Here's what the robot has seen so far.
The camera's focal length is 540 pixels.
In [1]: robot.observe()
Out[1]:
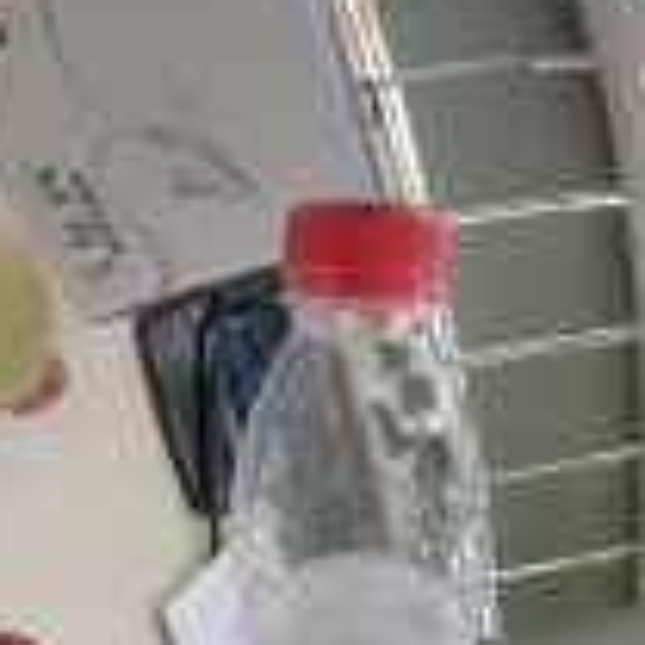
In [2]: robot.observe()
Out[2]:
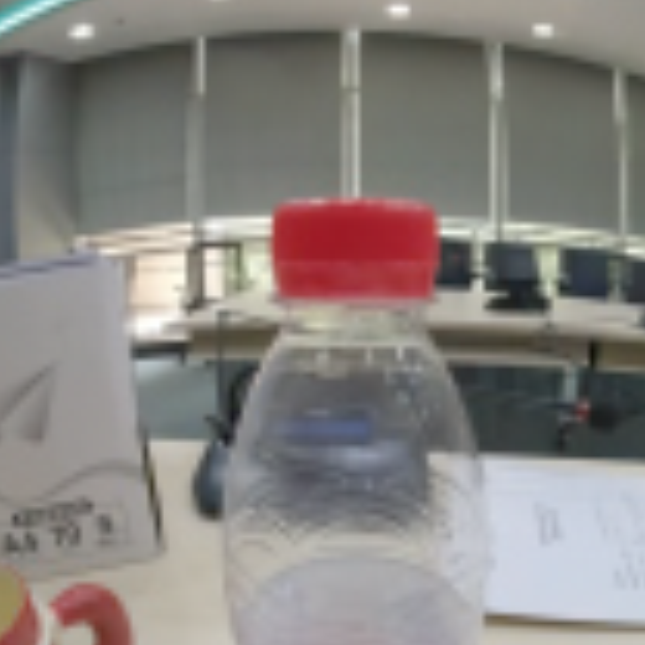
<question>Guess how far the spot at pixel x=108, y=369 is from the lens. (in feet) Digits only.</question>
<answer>1.1</answer>
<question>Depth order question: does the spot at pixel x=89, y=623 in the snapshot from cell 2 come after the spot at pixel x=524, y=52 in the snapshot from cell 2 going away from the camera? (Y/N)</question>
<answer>N</answer>
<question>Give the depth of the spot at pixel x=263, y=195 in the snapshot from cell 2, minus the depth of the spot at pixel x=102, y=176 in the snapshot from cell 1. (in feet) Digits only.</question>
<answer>14.9</answer>
